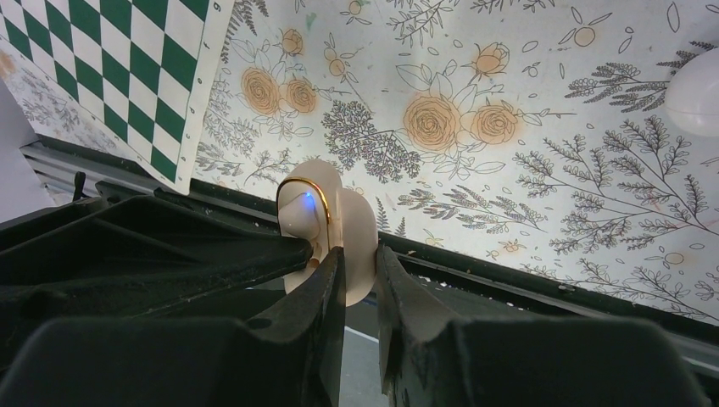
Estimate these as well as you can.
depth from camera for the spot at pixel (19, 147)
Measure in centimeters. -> 61.2 centimeters
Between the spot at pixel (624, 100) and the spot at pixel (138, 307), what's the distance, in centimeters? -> 23.9 centimeters
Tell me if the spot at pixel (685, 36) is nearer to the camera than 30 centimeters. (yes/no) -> yes
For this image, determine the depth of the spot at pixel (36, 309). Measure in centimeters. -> 9.8 centimeters
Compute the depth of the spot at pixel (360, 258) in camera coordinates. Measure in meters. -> 0.143 meters
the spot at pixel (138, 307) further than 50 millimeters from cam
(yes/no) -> yes
